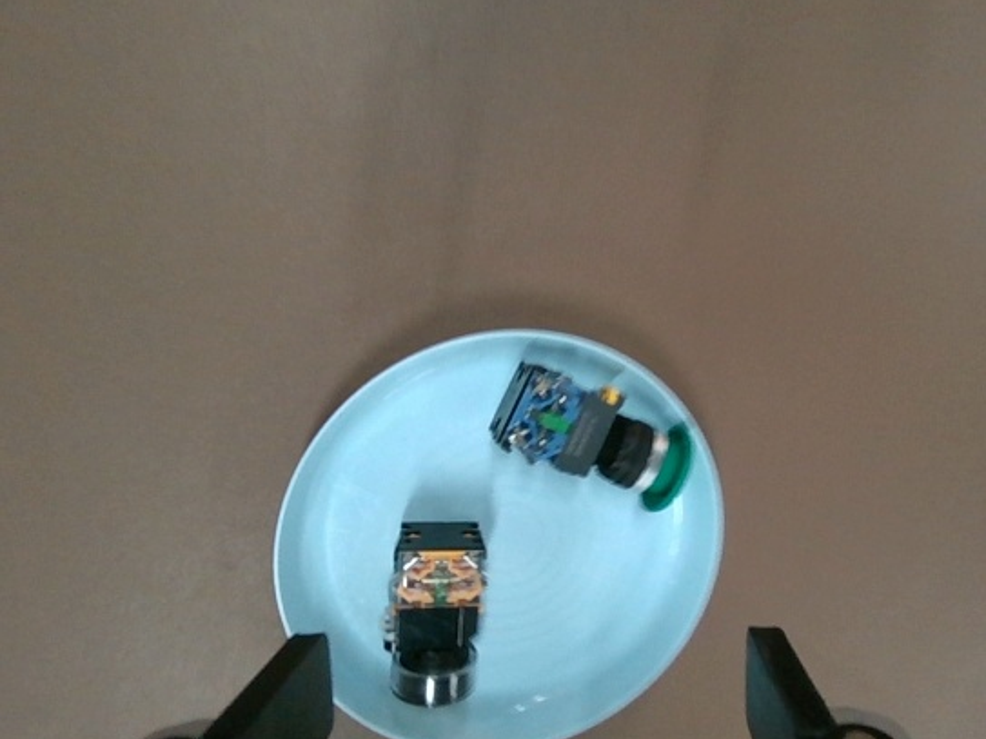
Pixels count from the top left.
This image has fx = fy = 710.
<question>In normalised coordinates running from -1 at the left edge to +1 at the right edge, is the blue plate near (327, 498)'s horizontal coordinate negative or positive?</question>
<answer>Negative</answer>
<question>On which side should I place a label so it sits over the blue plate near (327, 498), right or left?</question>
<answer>Left</answer>
